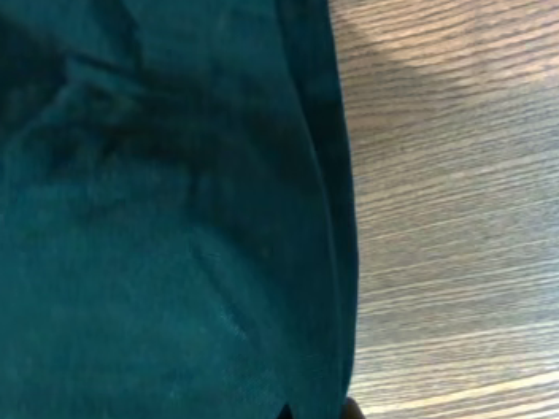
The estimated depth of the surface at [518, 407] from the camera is 21 centimeters.
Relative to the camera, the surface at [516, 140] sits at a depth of 20 centimeters.
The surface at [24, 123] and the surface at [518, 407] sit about 25 centimeters from each other.
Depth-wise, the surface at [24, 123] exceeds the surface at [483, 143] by 4 centimeters.
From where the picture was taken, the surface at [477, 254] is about 21 centimeters away.
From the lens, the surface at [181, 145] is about 23 centimeters away.
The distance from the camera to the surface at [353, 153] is 21 centimeters.
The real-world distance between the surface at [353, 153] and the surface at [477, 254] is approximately 7 centimeters.
